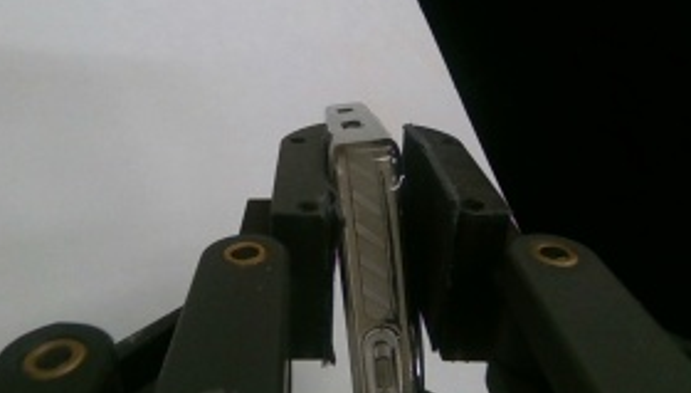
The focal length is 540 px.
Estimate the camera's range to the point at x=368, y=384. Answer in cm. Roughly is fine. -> 9 cm
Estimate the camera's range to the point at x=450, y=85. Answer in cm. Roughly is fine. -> 48 cm
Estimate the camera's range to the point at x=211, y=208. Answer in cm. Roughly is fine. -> 24 cm
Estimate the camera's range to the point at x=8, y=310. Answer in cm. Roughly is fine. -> 16 cm
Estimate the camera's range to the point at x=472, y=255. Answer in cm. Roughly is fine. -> 8 cm
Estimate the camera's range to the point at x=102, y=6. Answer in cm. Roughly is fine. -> 23 cm
